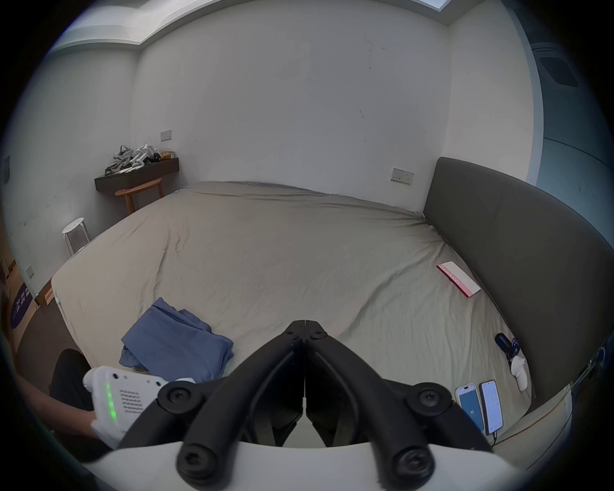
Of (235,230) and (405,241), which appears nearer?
(235,230)

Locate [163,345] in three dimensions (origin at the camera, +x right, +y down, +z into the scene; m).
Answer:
(-0.305, 0.211, 0.265)

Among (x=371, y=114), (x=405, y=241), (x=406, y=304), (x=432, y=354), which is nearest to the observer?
(x=432, y=354)

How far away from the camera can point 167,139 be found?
124.8 cm

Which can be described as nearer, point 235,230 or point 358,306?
point 358,306

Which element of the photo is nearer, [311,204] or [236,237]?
[236,237]

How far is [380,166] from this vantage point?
1202mm

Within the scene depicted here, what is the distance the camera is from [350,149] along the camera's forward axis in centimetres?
117.8

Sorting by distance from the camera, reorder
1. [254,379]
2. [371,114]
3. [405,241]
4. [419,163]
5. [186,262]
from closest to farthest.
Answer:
[254,379] < [186,262] < [405,241] < [371,114] < [419,163]

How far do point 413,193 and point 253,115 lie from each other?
1396 mm

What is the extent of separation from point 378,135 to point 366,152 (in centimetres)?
16.4

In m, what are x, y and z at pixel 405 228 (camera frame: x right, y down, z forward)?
(0.591, -0.102, 0.981)

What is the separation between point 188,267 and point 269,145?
43.77 inches

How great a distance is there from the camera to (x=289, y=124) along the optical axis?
3.735 feet

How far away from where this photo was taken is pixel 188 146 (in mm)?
1284

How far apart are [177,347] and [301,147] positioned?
1350 millimetres

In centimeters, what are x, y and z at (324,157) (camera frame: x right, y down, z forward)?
(13.0, -65.0, 123.7)

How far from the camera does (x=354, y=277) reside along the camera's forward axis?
57.2cm

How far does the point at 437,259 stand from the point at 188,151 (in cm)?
206.5

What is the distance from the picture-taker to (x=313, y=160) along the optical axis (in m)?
1.26

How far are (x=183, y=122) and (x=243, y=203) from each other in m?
1.18

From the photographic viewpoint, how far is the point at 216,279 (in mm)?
495

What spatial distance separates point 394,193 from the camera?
128.6cm
